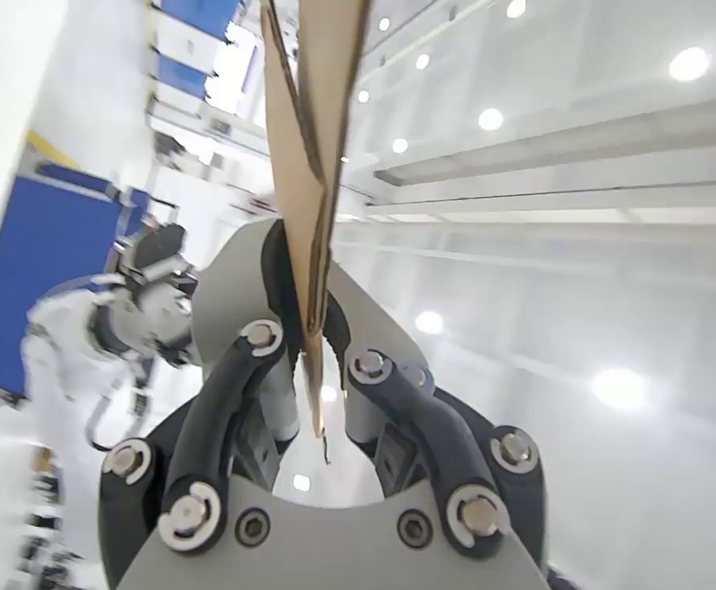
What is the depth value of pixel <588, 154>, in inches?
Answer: 177.6
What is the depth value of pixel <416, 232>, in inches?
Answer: 265.5
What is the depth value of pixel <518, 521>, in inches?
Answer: 2.8
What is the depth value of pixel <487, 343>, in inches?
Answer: 216.8
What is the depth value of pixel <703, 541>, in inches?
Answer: 132.5
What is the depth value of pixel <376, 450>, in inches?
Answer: 3.7
